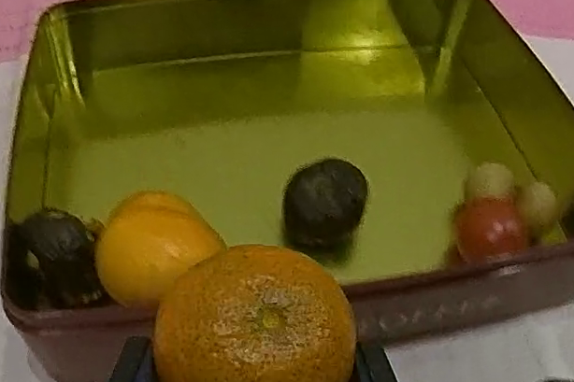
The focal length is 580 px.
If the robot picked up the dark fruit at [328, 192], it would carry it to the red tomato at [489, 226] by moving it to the right in the frame.
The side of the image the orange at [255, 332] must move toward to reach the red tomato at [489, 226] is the right.
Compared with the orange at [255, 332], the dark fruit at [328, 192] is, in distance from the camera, farther.
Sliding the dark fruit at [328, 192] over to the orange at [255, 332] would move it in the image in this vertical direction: down.
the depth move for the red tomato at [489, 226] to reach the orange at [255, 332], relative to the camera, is closer
